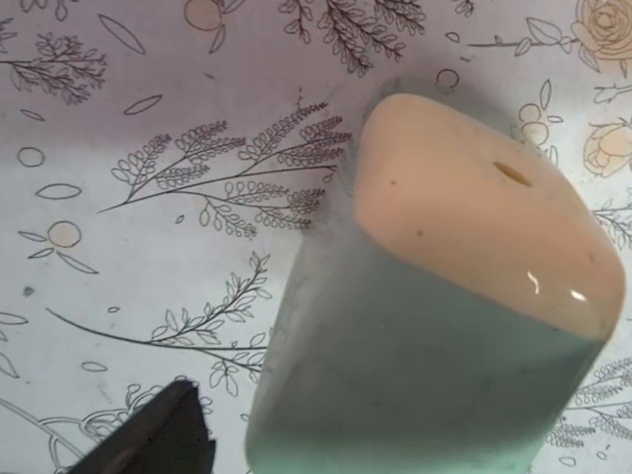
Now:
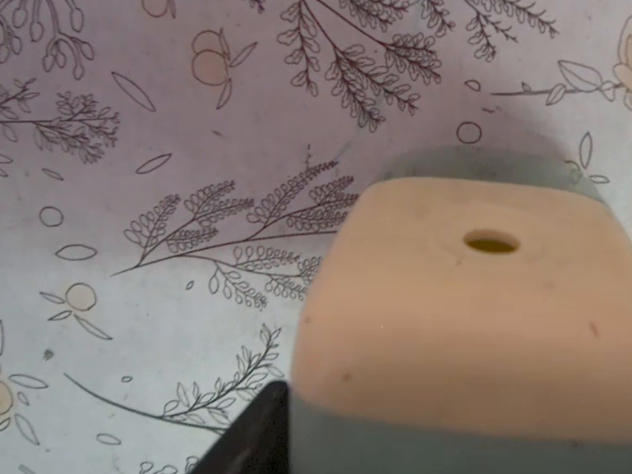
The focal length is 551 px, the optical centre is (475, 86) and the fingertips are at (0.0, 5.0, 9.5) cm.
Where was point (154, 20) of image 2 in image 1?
out of view
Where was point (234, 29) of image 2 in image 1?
out of view
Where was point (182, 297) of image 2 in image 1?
[172, 231]
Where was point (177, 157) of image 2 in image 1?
[168, 98]
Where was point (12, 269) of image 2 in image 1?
out of view
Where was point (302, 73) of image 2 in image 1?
[296, 21]
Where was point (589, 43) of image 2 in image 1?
[552, 4]
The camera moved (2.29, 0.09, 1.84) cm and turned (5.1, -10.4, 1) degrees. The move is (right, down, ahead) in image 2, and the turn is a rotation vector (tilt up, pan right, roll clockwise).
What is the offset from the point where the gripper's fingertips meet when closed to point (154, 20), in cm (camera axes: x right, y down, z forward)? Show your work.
In image 1: out of view, so can't triangulate
Depth ≈ 14.1 cm
Right of the camera = (x - centre x) * depth / focal length = (154 - 475) * 14.1 / 551 = -8.2 cm
Down from the camera = (y - centre y) * depth / focal length = (20 - 86) * 14.1 / 551 = -1.7 cm
Offset = (right, down, depth) - fingertips = (-8.2, -1.7, 14.1) - (0.0, 5.0, 9.5) = (-8.2, -6.7, 4.6) cm
Between the fingers? no
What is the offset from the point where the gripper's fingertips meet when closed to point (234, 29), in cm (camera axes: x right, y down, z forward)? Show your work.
In image 1: out of view, so can't triangulate
Depth ≈ 14.1 cm
Right of the camera = (x - centre x) * depth / focal length = (234 - 475) * 14.1 / 551 = -6.2 cm
Down from the camera = (y - centre y) * depth / focal length = (29 - 86) * 14.1 / 551 = -1.5 cm
Offset = (right, down, depth) - fingertips = (-6.2, -1.5, 14.1) - (0.0, 5.0, 9.5) = (-6.2, -6.5, 4.6) cm
Between the fingers? no
